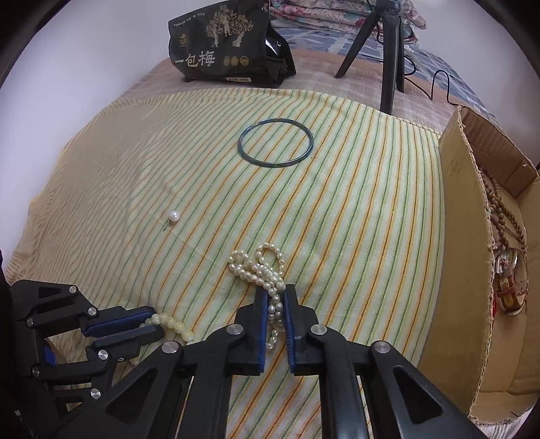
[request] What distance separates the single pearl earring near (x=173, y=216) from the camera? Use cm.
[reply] 14.8 cm
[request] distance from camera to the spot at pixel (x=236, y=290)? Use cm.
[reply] 12.4 cm
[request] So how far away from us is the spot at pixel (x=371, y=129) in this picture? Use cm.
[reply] 17.8 cm
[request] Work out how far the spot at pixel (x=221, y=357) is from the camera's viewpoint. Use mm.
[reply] 63 mm
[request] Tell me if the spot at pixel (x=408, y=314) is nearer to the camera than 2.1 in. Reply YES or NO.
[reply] NO
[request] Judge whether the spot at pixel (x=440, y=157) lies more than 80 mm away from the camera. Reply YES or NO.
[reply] YES
